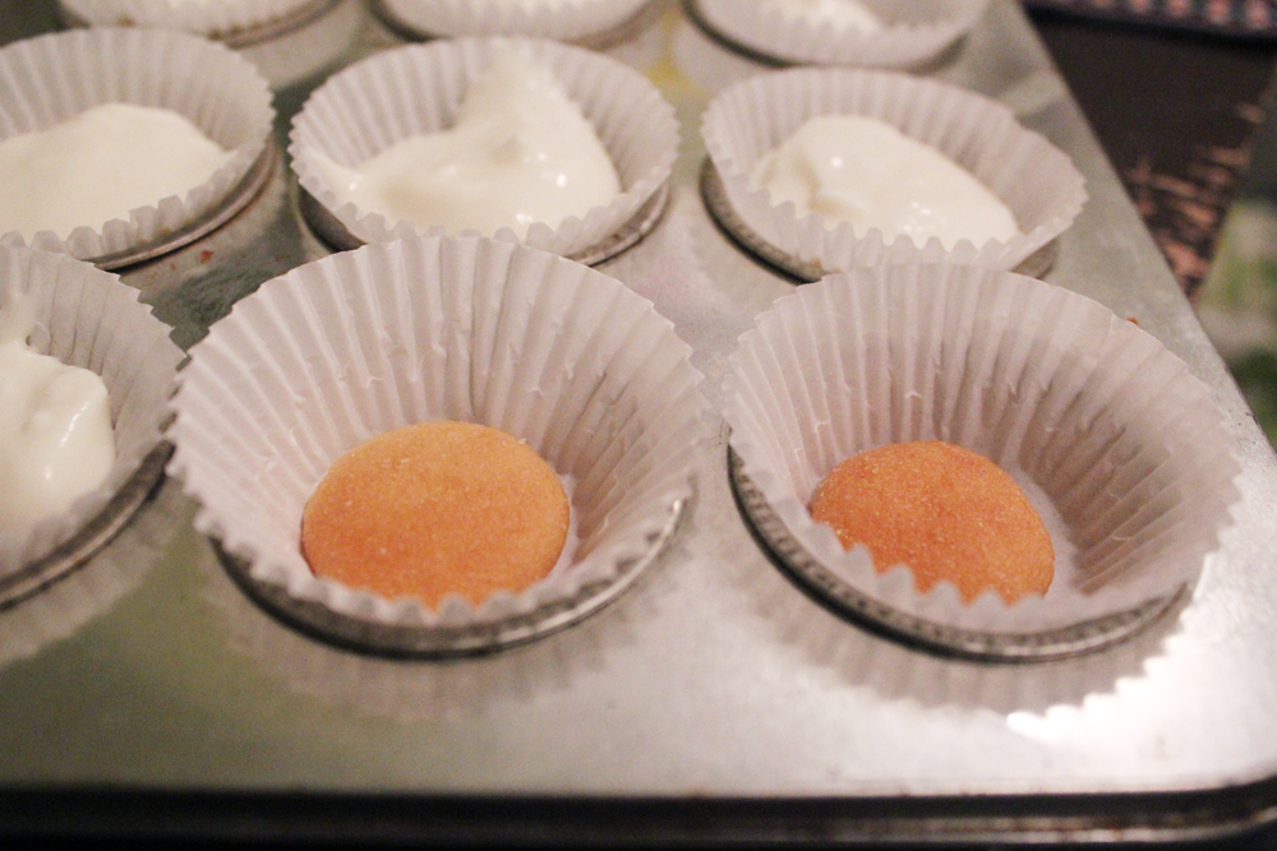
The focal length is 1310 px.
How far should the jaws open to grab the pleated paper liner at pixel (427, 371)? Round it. 8 cm
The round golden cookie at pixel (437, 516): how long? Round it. 4 cm
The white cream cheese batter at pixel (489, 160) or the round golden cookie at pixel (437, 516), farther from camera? The white cream cheese batter
